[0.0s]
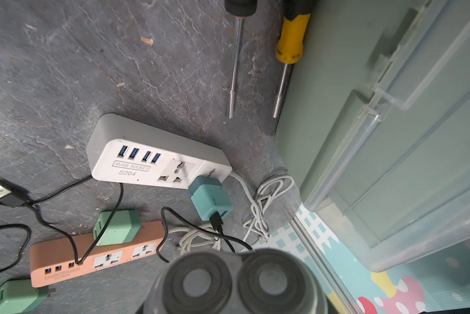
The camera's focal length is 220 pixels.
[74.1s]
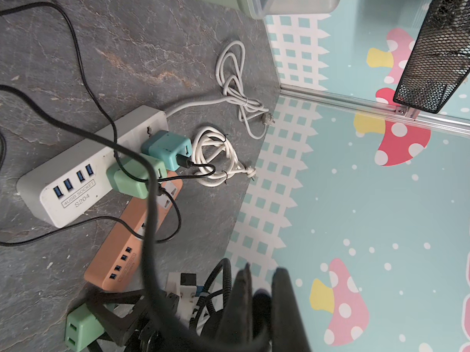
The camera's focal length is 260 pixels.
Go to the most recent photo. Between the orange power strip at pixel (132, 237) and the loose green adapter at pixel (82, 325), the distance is 9.8 centimetres.
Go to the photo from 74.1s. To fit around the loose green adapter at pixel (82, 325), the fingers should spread 4.4 centimetres.
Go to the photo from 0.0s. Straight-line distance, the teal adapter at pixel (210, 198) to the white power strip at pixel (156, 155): 7.6 centimetres.
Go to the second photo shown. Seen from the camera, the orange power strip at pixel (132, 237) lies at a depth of 33.3 centimetres.
